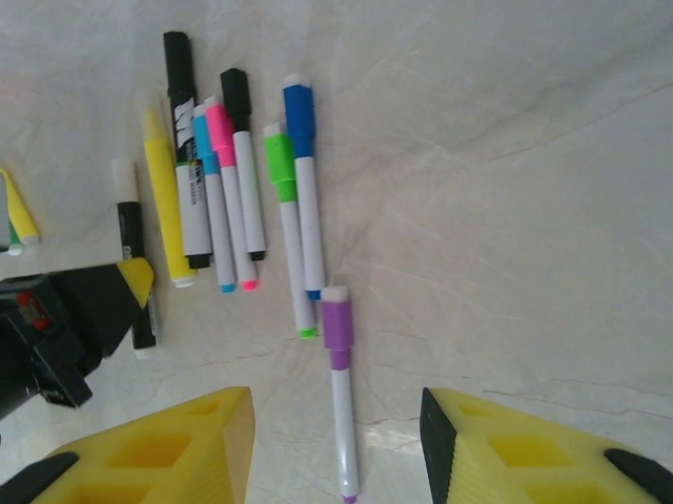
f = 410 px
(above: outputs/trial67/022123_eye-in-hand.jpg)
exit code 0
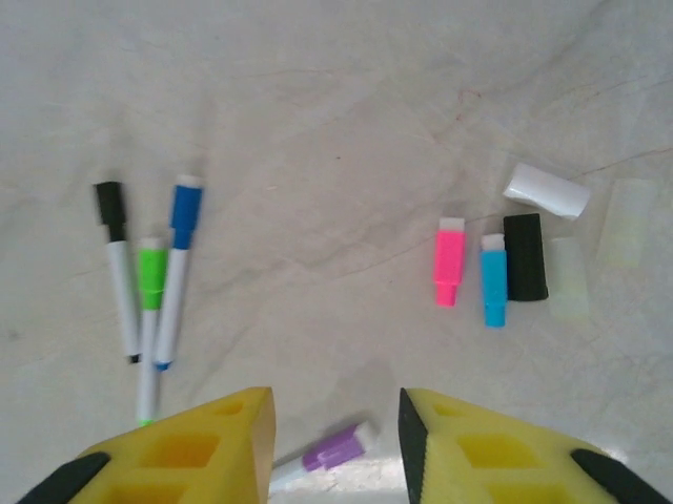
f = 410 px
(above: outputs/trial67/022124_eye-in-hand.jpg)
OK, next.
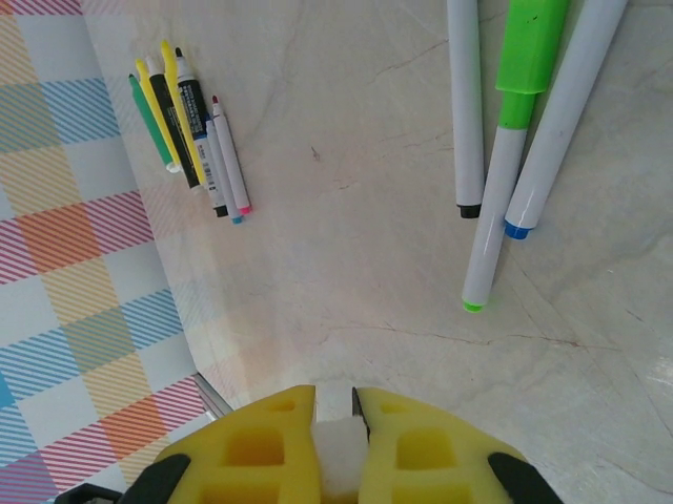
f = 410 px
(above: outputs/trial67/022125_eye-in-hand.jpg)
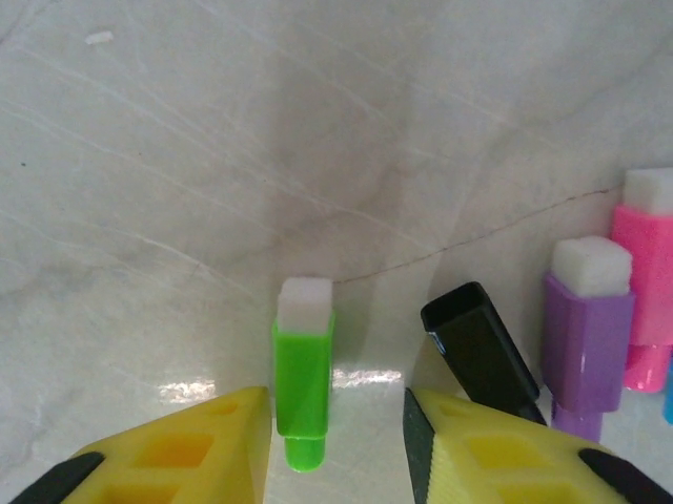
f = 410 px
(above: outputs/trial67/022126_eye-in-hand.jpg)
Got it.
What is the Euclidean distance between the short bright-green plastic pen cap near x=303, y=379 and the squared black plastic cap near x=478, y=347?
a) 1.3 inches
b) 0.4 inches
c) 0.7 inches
a
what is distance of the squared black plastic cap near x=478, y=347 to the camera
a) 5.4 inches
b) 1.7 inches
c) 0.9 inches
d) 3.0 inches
d
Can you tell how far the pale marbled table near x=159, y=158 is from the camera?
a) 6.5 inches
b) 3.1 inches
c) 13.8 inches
b
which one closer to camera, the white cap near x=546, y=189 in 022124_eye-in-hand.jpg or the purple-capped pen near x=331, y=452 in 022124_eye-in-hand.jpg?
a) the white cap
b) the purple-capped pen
a
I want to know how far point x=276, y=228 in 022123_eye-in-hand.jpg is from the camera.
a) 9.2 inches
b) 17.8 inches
a
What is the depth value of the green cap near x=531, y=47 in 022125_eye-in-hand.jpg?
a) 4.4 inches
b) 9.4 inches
a
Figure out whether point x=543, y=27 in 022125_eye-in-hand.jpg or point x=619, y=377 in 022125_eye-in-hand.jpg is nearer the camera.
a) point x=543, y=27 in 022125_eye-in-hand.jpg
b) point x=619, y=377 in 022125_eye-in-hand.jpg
a
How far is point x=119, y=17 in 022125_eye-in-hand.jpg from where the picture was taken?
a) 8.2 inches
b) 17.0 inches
b
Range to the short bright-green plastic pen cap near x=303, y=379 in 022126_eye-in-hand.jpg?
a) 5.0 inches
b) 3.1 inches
b
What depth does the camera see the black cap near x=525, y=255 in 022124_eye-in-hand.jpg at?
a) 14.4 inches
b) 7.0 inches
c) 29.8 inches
b
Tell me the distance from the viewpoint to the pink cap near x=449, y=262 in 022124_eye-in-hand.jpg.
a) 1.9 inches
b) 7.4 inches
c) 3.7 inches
b
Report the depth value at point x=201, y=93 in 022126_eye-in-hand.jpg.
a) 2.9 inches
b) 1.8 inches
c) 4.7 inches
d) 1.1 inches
a
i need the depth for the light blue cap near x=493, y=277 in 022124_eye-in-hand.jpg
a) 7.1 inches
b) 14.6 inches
a
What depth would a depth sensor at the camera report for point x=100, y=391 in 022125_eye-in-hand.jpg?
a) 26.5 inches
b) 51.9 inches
a
